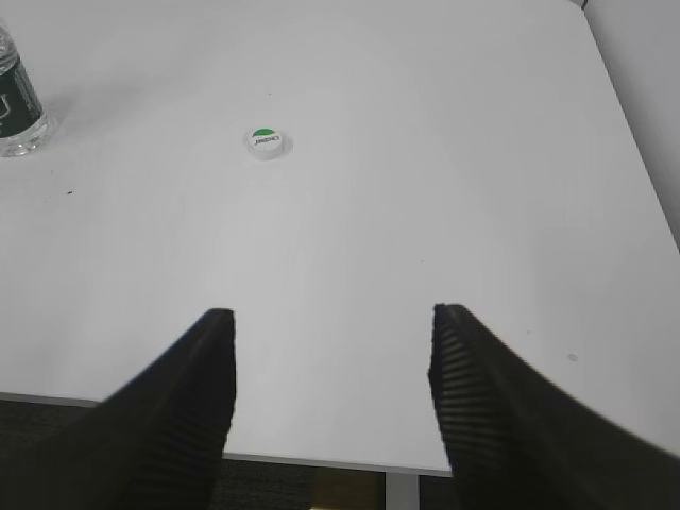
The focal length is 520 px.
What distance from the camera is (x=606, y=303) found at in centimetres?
41.6

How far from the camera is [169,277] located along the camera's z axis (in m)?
0.41

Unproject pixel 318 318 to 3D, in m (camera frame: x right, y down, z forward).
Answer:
(-0.019, 0.063, 0.399)

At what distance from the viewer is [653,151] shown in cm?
51.2

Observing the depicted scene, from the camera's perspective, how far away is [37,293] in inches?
15.25

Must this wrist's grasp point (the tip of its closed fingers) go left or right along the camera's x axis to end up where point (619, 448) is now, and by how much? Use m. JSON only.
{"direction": "right", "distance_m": 0.037}

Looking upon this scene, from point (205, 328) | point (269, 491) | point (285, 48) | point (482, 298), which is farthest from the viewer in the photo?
point (269, 491)

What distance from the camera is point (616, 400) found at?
0.37 meters

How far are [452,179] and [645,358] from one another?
21.6 centimetres

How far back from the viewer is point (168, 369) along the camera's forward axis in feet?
0.29

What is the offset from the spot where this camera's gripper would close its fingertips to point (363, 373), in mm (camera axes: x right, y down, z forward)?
(17, 74, 256)

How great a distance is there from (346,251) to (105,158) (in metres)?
0.23

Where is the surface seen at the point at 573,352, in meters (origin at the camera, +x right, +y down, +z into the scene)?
(0.173, 0.087, 0.393)

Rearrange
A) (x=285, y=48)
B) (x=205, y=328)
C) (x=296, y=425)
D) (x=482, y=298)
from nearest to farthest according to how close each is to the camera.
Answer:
1. (x=205, y=328)
2. (x=296, y=425)
3. (x=482, y=298)
4. (x=285, y=48)

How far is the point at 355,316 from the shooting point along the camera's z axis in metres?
0.40

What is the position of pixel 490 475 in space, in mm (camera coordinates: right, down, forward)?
(24, 38, 84)

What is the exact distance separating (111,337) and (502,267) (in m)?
0.31

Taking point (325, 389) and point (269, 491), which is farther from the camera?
point (269, 491)

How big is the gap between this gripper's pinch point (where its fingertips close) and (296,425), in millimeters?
253

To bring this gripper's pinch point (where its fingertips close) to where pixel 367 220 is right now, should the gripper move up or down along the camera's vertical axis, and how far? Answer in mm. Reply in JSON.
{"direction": "up", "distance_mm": 39}

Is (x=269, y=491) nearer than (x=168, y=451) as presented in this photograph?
No

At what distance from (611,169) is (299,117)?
12.22 inches

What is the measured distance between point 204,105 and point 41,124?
0.473ft

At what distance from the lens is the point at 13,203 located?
1.413 ft

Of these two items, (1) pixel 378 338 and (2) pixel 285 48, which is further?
(2) pixel 285 48

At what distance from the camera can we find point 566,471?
62 millimetres

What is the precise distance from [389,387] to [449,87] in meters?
0.35
